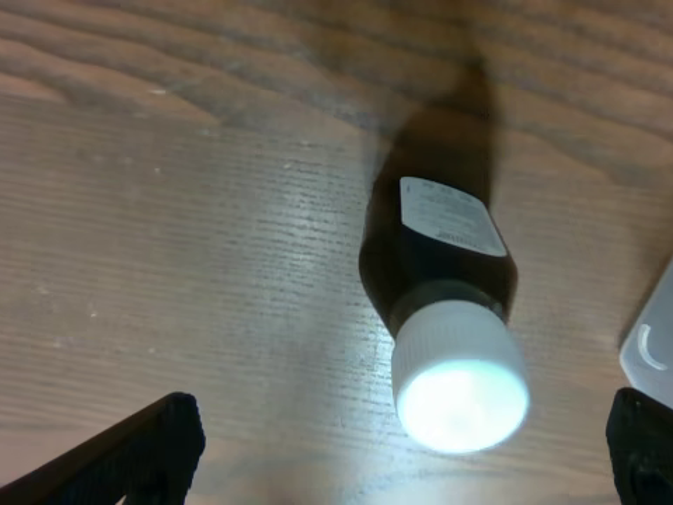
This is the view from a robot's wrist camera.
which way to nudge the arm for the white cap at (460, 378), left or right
right
